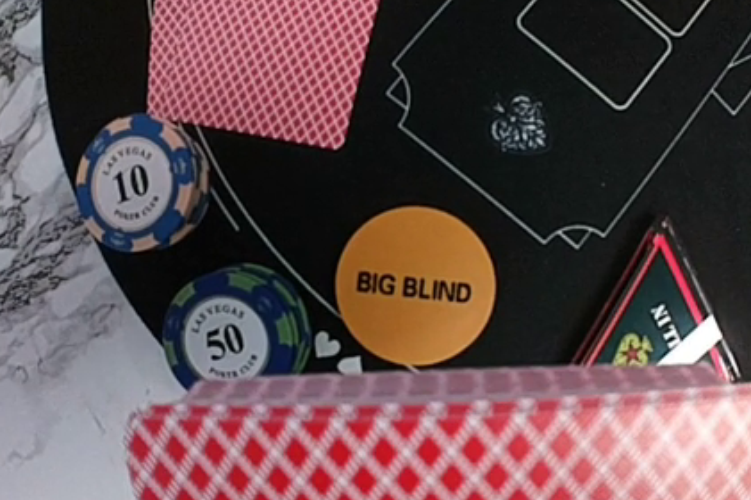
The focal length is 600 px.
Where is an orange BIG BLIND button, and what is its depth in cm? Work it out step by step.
Location: (414, 272)
Edges: (336, 286), (495, 286)
Size in the image = 495 - 336 = 159 px
True size ≈ 4.9 cm
Distance = focal length * true size / size in the image = 600 * 4.9 / 159 = 18.5 cm
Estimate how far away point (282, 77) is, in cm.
17.7
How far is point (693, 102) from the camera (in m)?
0.188
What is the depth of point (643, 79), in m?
0.186
